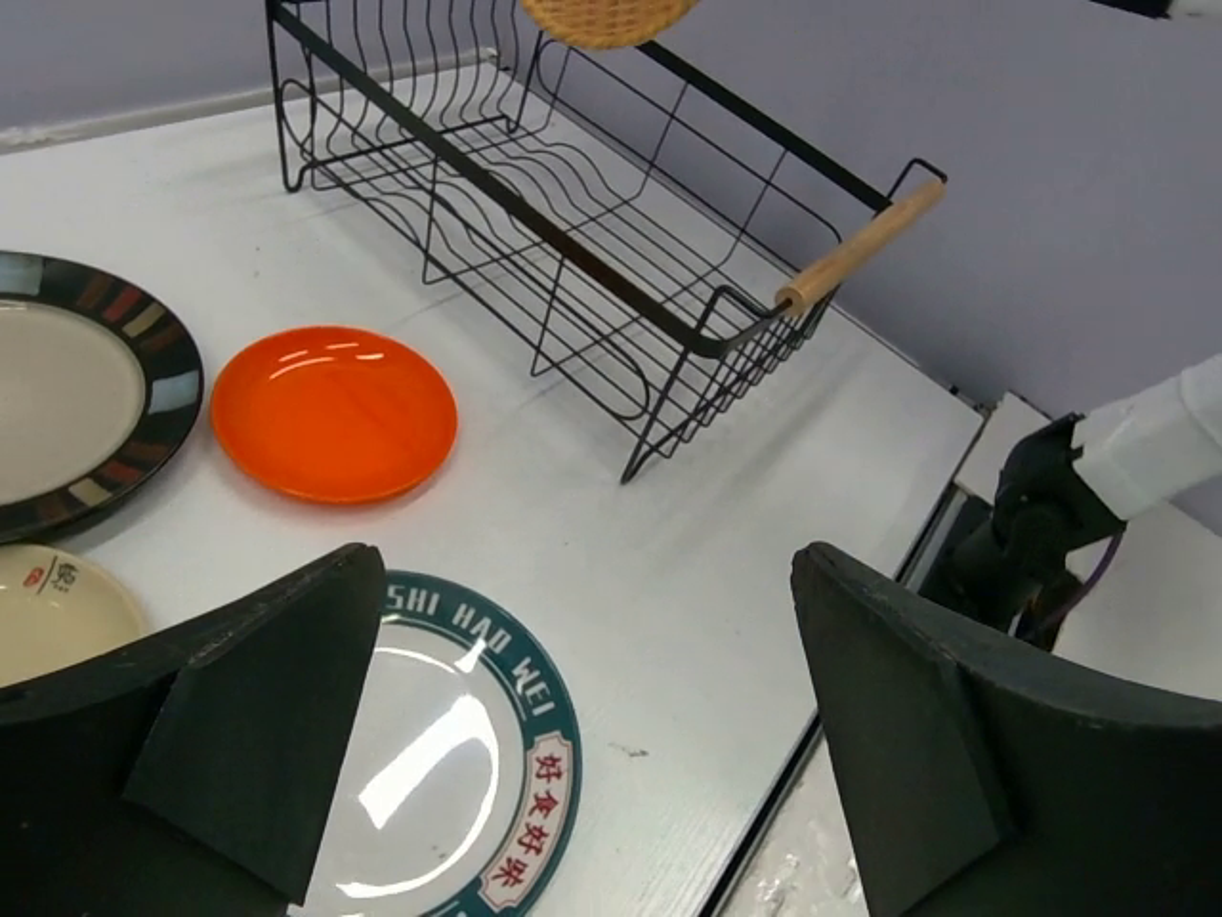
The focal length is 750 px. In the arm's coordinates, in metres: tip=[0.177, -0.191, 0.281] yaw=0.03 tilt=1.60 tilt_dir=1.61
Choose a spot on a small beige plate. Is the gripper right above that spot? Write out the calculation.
Small beige plate: at (65, 612)
Going straight down, the gripper lands at: (429, 868)
Error right in the image ≈ -0.194 m
Error up in the image ≈ 0.100 m
Image right, in the arm's axes = (cos(yaw), sin(yaw)) = (cos(0.03), sin(0.03)) = (1.000, 0.030)
Image up, in the arm's axes = (-sin(yaw), cos(yaw)) = (-0.030, 1.000)
Move = error right × image right + error up × image up = -0.194 × (1.000, 0.030) + 0.100 × (-0.030, 1.000) = (-0.197, 0.094) m
New position = tip + move = (0.177, -0.191) + (-0.197, 0.094) = (-0.020, -0.097) m
Length of the move = √((-0.197)² + 0.094²) = 0.218 m
Lined up (within 0.02 m)? 0.218 ≥ 0.02, so no
